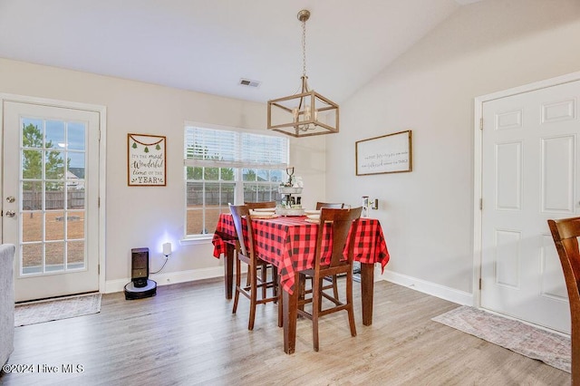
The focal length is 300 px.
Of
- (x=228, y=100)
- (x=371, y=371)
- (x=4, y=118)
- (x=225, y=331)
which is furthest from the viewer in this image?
(x=228, y=100)

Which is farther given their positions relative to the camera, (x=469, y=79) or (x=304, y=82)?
(x=469, y=79)

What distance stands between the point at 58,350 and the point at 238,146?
295cm

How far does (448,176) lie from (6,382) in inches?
156

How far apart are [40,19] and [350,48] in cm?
306

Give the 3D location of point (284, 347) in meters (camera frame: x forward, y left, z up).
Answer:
(2.21, 0.04, -1.13)

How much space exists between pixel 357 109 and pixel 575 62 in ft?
7.88

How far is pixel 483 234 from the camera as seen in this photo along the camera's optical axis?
9.80ft

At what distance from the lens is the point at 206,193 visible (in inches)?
162

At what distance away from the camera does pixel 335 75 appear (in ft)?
13.3

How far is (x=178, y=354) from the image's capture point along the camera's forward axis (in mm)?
2152

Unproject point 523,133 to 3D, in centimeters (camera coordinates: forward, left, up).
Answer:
(271, -209, 53)

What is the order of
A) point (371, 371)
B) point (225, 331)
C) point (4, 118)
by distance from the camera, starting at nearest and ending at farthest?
point (371, 371) → point (225, 331) → point (4, 118)

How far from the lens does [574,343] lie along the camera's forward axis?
4.16 ft

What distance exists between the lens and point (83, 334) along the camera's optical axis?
2428 mm

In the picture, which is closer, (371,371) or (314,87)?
(371,371)

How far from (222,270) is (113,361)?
6.98 feet

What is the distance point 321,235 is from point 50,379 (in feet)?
6.34

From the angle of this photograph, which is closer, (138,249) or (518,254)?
(518,254)

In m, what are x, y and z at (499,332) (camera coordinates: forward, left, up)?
(2.50, -1.74, -1.15)

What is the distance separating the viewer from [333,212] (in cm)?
216

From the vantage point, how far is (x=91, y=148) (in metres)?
3.38

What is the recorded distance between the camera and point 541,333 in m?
2.47
